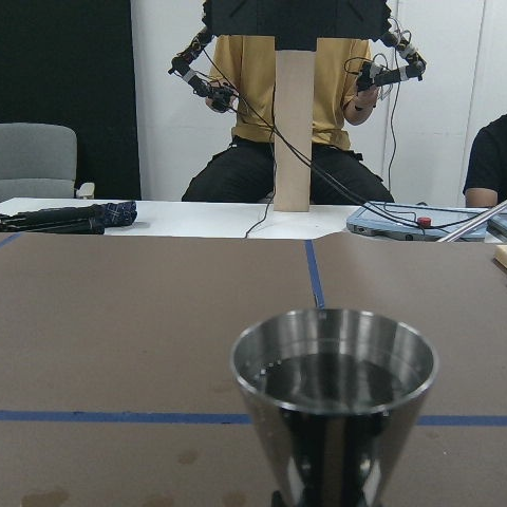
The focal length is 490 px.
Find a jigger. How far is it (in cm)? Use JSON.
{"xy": [334, 382], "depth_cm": 19.4}
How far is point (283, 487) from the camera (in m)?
0.163
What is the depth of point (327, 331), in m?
0.213
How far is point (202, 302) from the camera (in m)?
0.481
